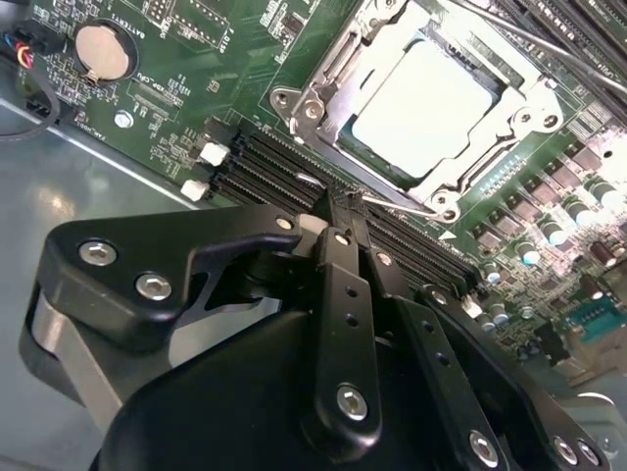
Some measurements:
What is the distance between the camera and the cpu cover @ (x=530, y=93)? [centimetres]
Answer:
approx. 14.7 centimetres
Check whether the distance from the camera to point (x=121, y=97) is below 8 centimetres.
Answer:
no
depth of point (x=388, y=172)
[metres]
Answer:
approx. 0.171 metres
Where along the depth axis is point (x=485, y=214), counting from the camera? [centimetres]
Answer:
approx. 18.3 centimetres
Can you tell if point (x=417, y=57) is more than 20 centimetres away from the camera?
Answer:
no
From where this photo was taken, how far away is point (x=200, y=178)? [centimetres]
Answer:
approx. 16.2 centimetres
